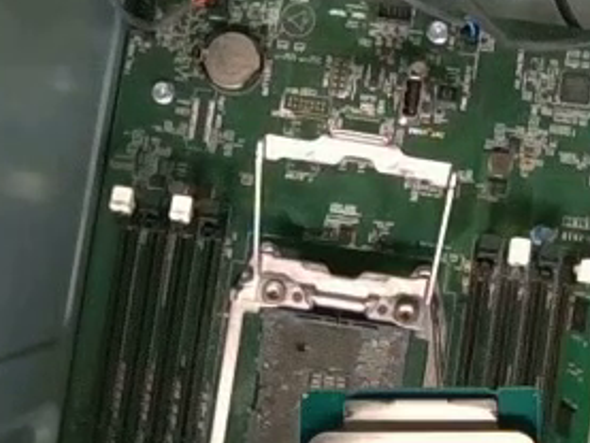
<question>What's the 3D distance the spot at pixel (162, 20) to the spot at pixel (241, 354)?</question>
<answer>Around 4.7 inches</answer>
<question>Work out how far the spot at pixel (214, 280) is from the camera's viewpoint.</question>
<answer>Around 11.8 inches</answer>
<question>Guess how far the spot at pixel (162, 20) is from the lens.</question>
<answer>Around 11.7 inches</answer>
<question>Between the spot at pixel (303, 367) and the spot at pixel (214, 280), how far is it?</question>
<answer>Around 1.7 inches</answer>
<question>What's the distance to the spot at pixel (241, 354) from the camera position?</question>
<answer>Around 11.9 inches</answer>
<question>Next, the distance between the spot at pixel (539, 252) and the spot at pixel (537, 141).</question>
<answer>Around 1.6 inches</answer>
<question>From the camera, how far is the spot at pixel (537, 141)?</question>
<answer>Around 11.5 inches</answer>
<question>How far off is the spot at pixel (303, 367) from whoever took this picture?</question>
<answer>Around 11.7 inches</answer>
